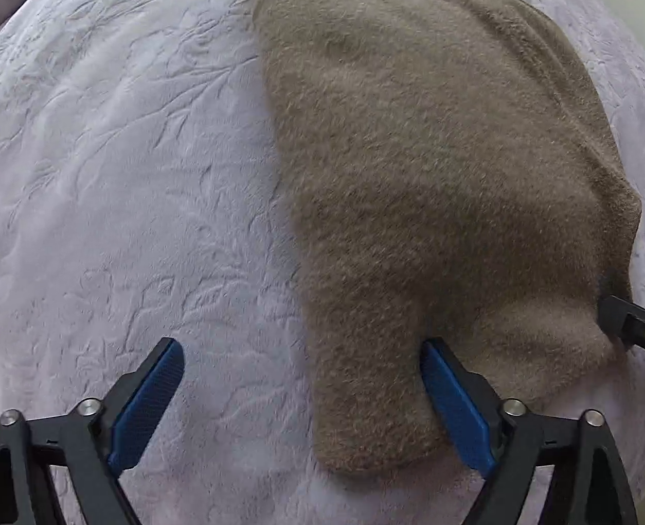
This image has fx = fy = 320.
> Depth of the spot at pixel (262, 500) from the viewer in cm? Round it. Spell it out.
Ten centimetres
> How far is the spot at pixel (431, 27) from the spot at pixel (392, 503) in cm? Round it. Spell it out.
Twenty-three centimetres
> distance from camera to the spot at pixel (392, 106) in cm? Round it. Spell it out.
Eleven centimetres
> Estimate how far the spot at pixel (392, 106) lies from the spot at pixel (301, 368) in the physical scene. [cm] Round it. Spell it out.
Eleven centimetres
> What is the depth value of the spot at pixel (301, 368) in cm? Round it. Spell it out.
Twelve centimetres
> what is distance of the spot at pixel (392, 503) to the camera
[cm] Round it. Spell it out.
Ten centimetres
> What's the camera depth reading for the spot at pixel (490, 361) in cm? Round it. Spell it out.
Twelve centimetres
